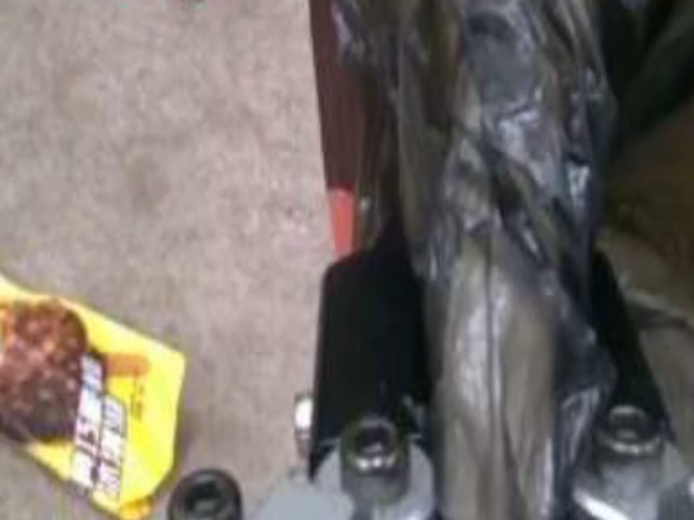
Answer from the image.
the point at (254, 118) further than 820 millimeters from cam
No
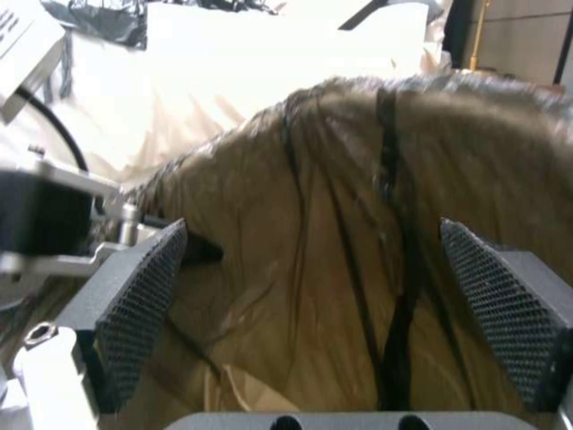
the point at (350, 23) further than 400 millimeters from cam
Yes
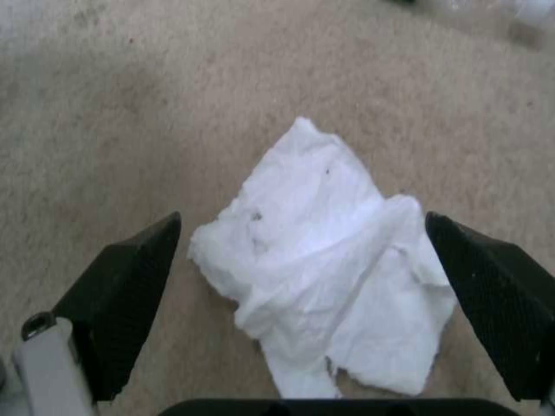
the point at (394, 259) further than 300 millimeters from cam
No
